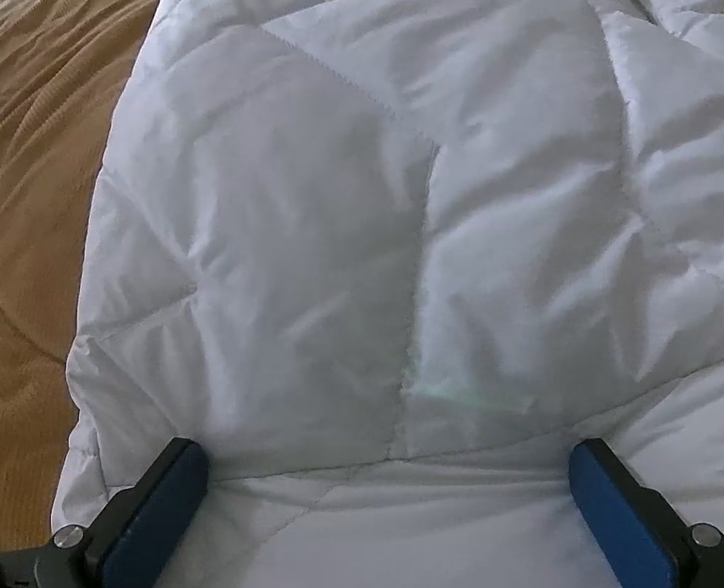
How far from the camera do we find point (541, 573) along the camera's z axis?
8.1 cm

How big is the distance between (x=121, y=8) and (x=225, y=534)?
315mm

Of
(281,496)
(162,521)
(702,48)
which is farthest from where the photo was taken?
(702,48)

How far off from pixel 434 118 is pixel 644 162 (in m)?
0.072

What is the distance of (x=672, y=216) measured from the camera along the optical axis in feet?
0.356

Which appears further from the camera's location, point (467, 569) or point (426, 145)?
point (426, 145)

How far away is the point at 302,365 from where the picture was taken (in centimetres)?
10.5

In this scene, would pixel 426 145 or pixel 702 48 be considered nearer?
pixel 426 145

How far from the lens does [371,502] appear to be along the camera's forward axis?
0.099m

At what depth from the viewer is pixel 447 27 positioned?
0.143 m

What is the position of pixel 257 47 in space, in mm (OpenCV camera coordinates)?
(-41, -94, 143)

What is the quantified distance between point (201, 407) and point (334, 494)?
0.041m

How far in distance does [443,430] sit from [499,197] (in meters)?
0.063

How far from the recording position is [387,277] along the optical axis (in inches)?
4.34

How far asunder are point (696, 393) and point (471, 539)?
2.93 inches

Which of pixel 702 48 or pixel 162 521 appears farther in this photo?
pixel 702 48

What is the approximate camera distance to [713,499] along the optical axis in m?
0.076

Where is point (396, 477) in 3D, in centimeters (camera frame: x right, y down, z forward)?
(0.8, 4.6, 10.3)

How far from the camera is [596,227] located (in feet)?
0.344

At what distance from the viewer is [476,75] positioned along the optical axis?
130 millimetres

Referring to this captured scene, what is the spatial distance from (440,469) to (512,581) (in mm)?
35

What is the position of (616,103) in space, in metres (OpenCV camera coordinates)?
(0.092, -0.072, 0.130)

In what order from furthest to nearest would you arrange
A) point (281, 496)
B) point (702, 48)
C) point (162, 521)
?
point (702, 48)
point (281, 496)
point (162, 521)
